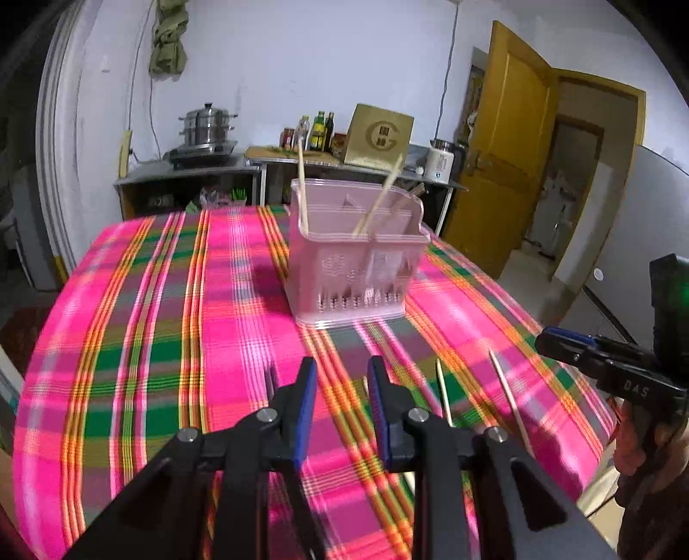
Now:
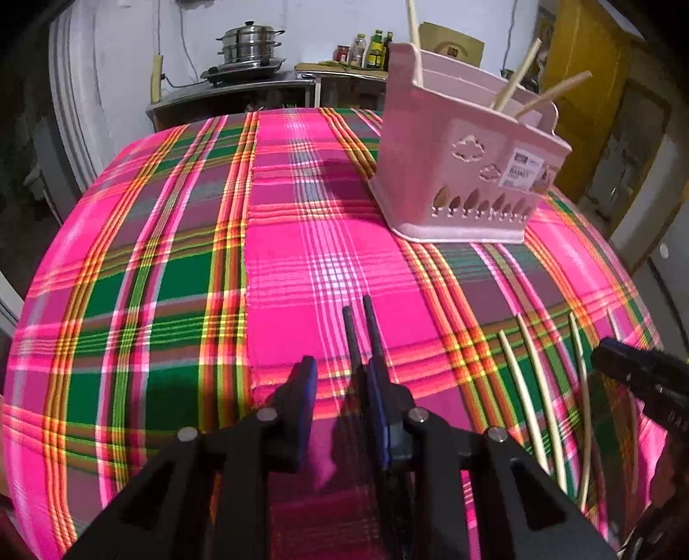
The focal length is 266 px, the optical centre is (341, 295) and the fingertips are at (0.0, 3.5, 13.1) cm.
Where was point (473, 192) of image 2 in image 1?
[347, 288]
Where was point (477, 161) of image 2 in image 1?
[342, 270]
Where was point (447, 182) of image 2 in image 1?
[325, 286]
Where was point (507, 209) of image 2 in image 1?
[380, 294]
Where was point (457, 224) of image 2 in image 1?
[341, 310]
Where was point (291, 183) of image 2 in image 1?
[231, 286]
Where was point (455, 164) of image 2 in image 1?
[326, 275]
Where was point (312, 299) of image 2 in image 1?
[242, 367]
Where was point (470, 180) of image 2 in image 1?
[341, 282]
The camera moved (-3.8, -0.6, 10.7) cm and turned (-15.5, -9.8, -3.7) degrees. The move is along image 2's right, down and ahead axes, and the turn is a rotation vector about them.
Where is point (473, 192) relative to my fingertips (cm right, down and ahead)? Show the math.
Same point in image 1: (347, 288)
Lens distortion: too large to triangulate
Depth by eye ≈ 16.3 cm
Right of the camera ≈ 9.6 cm
Down from the camera ≈ -7.4 cm
Offset = (right, down, depth) − fingertips = (9.6, -7.4, 16.3) − (0.0, 3.5, 13.1) = (9.6, -10.9, 3.2) cm
Would closing now pinch that exact spot? no
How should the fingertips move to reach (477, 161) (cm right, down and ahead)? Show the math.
Same point in image 1: (342, 270)
Lens distortion: too large to triangulate
Depth by eye ≈ 14.0 cm
Right of the camera ≈ 8.9 cm
Down from the camera ≈ -8.7 cm
Offset = (right, down, depth) − fingertips = (8.9, -8.7, 14.0) − (0.0, 3.5, 13.1) = (8.9, -12.2, 0.9) cm
Would closing now pinch that exact spot? no
